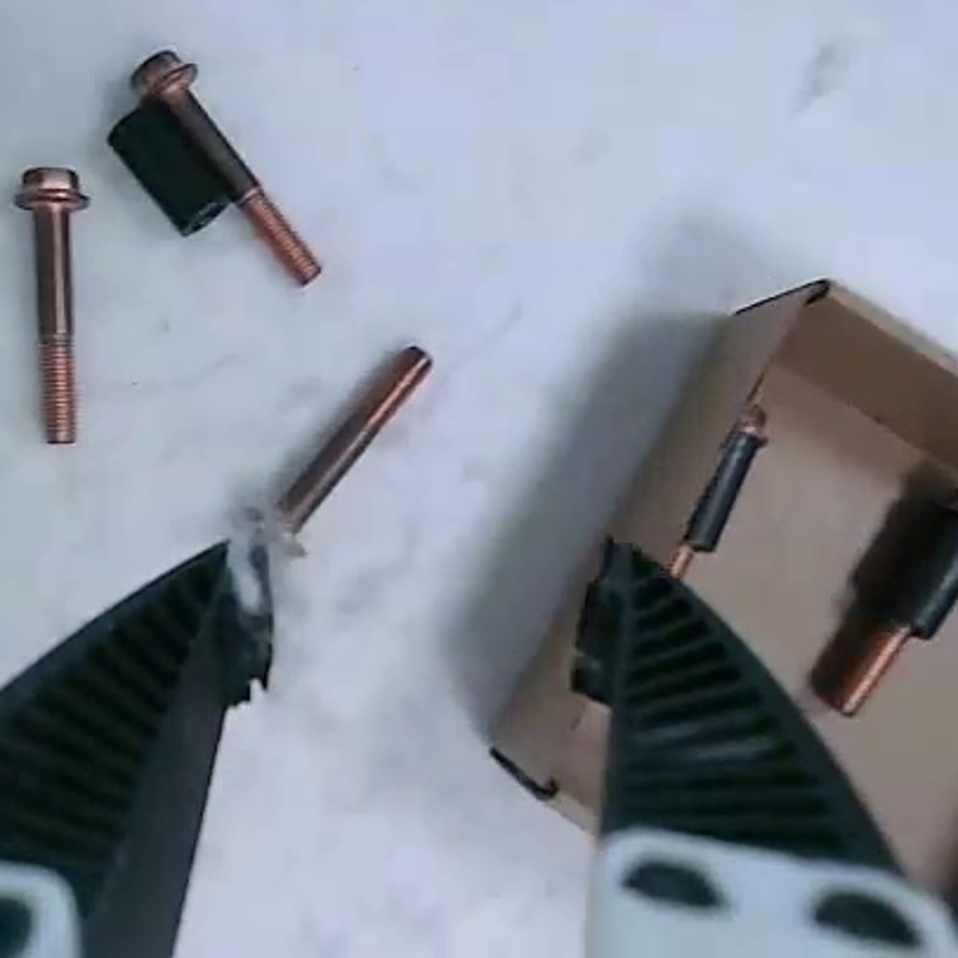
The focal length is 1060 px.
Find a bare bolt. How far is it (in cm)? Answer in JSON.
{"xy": [350, 435], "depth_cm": 29.0}
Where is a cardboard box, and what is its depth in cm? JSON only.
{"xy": [916, 340], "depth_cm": 26.9}
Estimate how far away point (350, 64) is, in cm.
31.3
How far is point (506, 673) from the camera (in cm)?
29.7
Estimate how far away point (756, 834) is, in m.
0.083
